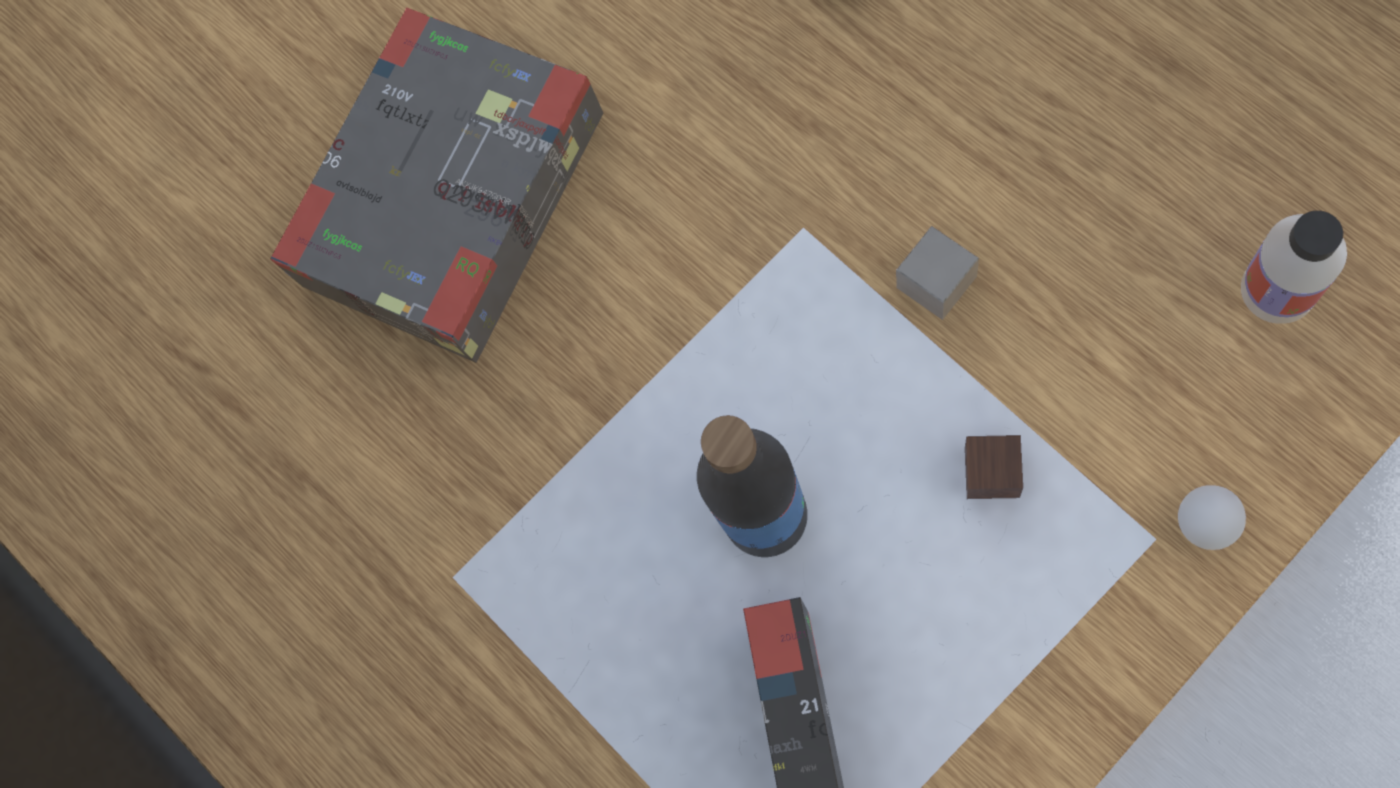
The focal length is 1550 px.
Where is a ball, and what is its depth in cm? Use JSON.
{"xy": [1211, 517], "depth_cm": 100.8}
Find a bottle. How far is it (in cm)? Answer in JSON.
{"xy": [1294, 267], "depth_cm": 99.5}
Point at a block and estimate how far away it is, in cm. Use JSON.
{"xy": [937, 272], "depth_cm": 107.6}
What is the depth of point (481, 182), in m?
1.115
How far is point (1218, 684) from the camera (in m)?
1.784
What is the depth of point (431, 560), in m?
1.114
